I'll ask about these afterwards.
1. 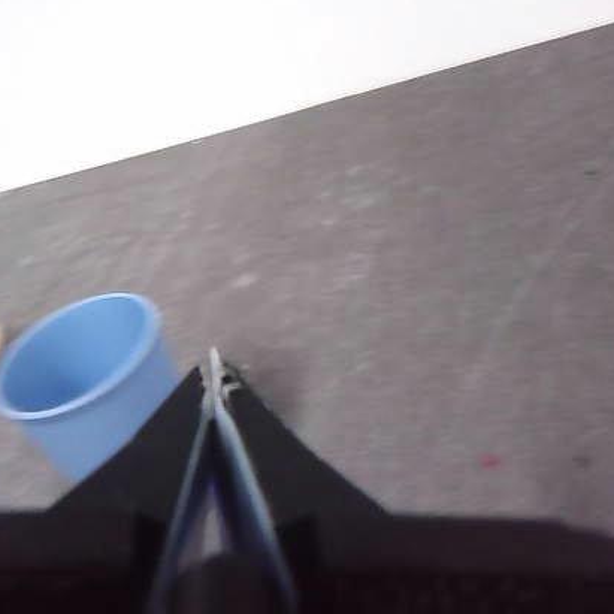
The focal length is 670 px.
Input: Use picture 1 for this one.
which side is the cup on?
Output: left
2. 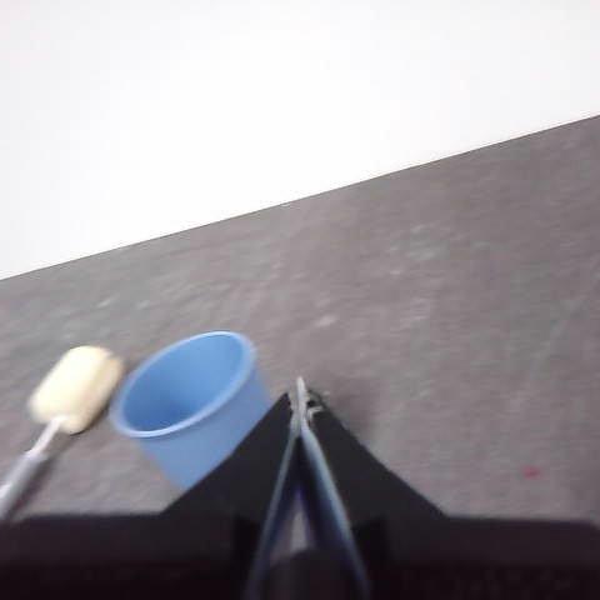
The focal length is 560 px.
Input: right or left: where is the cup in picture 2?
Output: left
